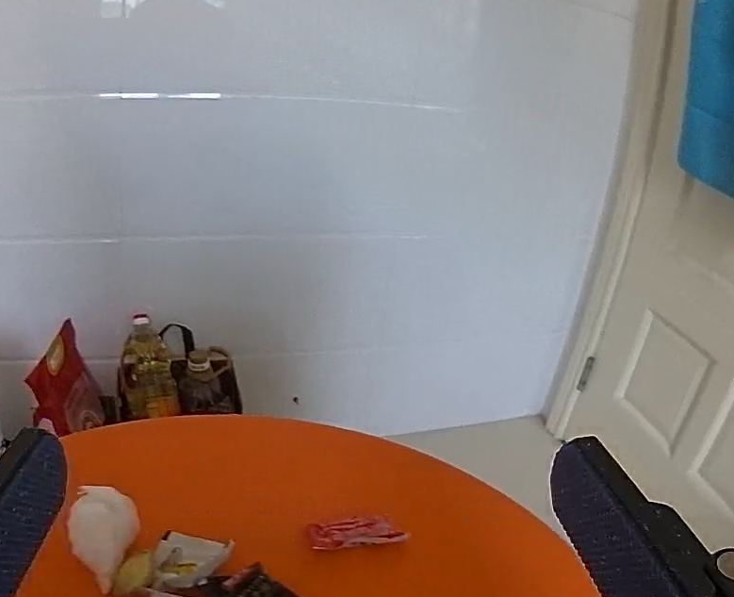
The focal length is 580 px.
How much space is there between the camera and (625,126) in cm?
130.6

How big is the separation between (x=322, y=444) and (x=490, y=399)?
1185 mm

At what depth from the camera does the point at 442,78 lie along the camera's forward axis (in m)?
1.16

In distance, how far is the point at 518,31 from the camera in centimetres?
114.6

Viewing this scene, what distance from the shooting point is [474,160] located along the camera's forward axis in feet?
4.15

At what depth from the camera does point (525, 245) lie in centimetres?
140.3

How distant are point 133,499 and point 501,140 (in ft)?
3.56

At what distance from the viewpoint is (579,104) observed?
125.4 cm

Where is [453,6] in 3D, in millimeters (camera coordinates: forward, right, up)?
(1094, 190, 588)

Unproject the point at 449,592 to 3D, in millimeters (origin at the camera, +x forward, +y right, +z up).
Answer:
(381, 63, -209)

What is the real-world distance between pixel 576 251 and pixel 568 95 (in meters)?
0.40

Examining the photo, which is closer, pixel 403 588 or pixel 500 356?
pixel 403 588

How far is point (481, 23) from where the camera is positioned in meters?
1.12

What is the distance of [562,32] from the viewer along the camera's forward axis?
1.16 meters

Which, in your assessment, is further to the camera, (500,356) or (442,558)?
(500,356)

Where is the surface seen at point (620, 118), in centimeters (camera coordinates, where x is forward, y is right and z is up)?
(129.1, 62.3, 41.6)

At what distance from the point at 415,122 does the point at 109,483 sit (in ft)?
3.17

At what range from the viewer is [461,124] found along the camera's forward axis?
3.995 ft

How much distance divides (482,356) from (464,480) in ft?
3.54

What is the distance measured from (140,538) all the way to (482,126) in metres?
1.09
